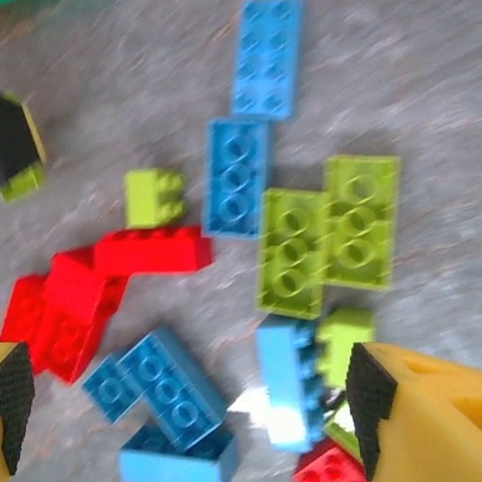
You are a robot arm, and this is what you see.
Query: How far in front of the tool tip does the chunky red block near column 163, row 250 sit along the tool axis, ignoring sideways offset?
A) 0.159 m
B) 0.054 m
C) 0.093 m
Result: A
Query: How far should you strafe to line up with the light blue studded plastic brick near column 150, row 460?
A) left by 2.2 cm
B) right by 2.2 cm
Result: A
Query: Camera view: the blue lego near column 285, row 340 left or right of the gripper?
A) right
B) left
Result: A
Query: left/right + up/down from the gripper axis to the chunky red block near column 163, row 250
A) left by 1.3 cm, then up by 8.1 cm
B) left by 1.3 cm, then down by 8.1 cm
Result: B
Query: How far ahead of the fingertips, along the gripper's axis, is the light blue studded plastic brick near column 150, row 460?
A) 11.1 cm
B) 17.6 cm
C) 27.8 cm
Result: A
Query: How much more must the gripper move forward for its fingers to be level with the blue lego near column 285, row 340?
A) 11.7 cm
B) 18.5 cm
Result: A
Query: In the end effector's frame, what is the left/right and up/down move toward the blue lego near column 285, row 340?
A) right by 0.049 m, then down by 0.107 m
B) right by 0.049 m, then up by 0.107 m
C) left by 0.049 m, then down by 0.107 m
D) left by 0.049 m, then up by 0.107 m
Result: A
